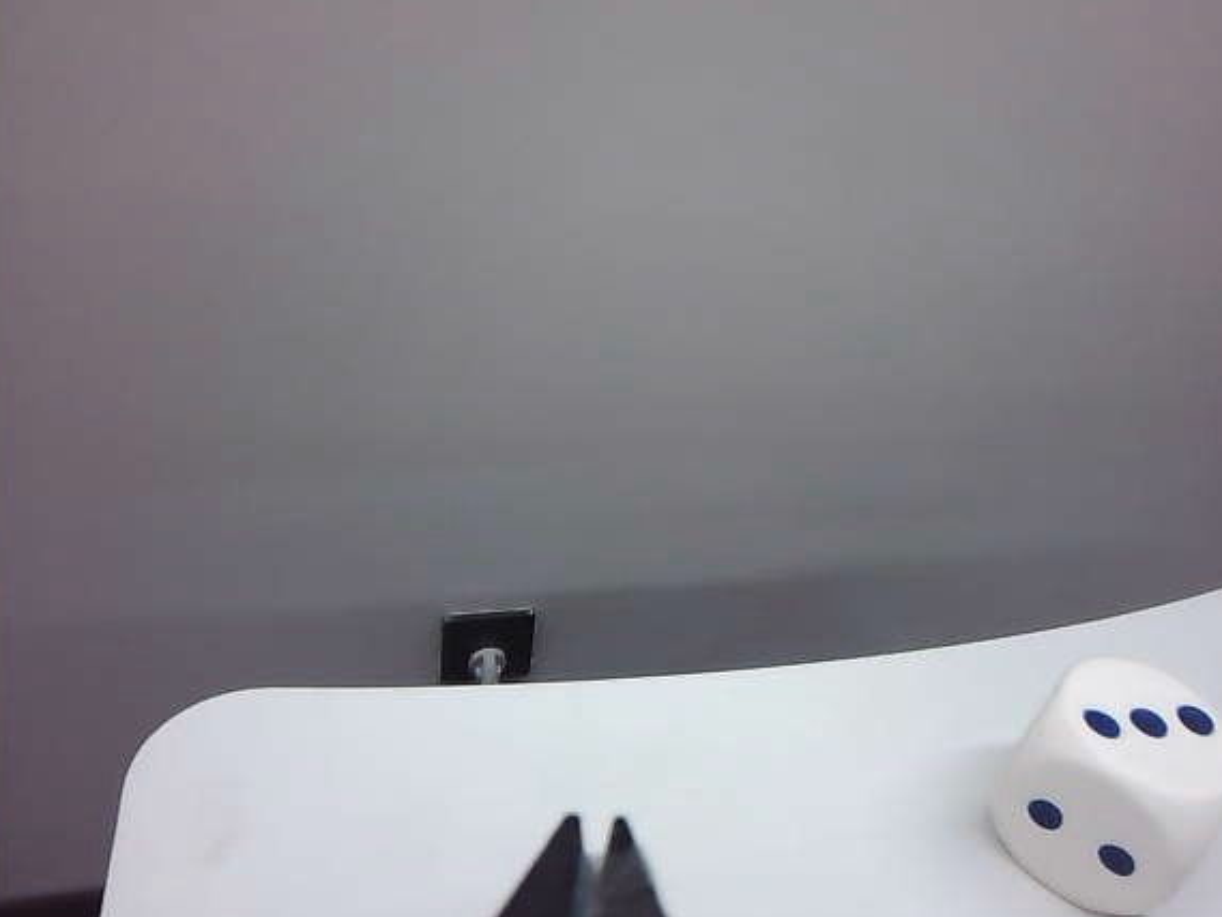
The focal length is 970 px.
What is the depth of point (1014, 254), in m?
0.847
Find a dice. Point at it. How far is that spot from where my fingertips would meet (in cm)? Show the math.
Where the fingertips would meet: pixel (590, 855), depth: about 9.5 cm
Dice: pixel (1113, 793), depth: about 40.3 cm
Forward = object depth - fingertip depth = 40.3 - 9.5 = 30.8 cm
Right of the fingertips: about 18.5 cm
Down from the fingertips: about 9.7 cm
Total distance = sqrt(forward^2 + right^2 + down^2) = sqrt(30.8^2 + 18.5^2 + 9.7^2) = 37.2 cm
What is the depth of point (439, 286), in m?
0.730
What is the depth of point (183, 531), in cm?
79.6
